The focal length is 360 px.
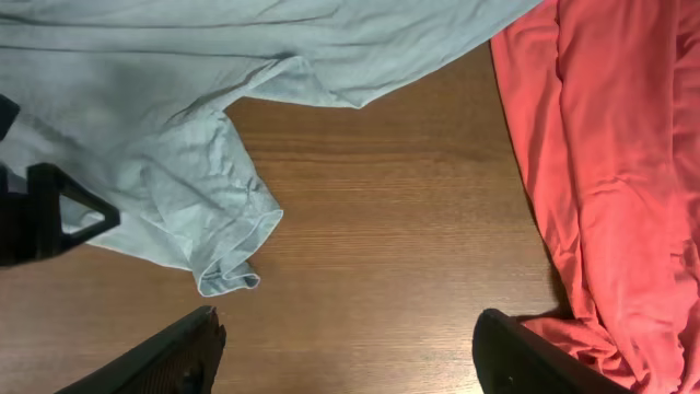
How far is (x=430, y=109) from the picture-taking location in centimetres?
36.8

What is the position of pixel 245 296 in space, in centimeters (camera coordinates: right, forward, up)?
(-9.7, 33.8, -9.5)

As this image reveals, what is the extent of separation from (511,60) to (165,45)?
0.359 meters

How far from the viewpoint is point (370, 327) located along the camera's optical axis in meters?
0.341

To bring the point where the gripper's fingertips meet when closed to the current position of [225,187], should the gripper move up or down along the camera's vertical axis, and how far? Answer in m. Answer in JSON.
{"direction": "up", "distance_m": 0.043}

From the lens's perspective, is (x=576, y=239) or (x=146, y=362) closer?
(x=146, y=362)

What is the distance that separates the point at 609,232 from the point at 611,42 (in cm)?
19.7

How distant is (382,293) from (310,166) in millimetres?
143

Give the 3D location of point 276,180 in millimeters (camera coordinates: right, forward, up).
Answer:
(-70, 352, 16)

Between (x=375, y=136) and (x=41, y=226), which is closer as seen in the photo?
(x=41, y=226)

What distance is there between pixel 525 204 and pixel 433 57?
18.0cm

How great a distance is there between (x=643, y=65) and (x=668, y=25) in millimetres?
44

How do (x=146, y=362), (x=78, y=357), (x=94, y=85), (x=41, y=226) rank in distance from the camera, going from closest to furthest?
(x=146, y=362), (x=41, y=226), (x=78, y=357), (x=94, y=85)

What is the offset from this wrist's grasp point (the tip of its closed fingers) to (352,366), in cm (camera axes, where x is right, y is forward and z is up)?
(0.6, 24.1, -12.6)

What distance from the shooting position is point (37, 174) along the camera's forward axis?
243 mm

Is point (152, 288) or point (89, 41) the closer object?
point (152, 288)

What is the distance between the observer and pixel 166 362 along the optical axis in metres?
0.068

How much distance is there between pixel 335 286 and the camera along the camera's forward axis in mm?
343

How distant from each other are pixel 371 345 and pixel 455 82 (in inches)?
11.00

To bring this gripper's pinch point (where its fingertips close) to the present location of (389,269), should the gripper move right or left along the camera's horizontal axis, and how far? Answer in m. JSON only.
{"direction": "right", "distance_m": 0.042}

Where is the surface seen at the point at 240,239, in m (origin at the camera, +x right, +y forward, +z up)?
(-0.101, 0.334, -0.040)

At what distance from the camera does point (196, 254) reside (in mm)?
334

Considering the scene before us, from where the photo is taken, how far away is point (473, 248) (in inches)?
13.96

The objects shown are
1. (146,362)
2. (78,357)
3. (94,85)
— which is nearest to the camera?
(146,362)

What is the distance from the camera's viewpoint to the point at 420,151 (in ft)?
1.189

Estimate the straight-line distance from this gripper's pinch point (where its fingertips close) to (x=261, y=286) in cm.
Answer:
26.3

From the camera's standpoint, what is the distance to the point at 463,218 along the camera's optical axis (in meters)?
0.357
